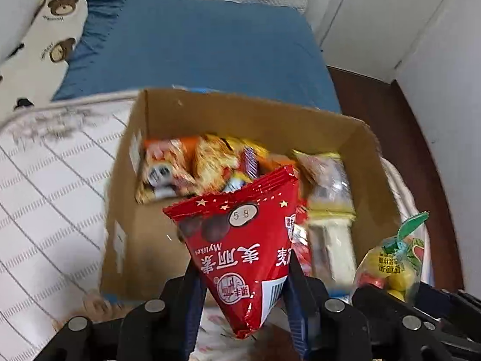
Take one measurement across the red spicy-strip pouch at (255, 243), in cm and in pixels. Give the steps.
Real span: about 4.3 cm
Opposite edges: (201, 275), (294, 221)
Span in pixels = sqrt((294 - 201)^2 + (275 - 221)^2) = 108 px
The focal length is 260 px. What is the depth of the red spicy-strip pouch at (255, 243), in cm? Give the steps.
Depth = focal length * real span / span in pixels = 260 * 4.3 / 108 = 10.4 cm
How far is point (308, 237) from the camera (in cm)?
35.9
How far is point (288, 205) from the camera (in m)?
0.109
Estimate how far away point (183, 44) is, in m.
0.979
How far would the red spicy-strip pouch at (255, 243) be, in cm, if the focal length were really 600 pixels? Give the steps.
Depth = focal length * real span / span in pixels = 600 * 4.3 / 108 = 23.9 cm
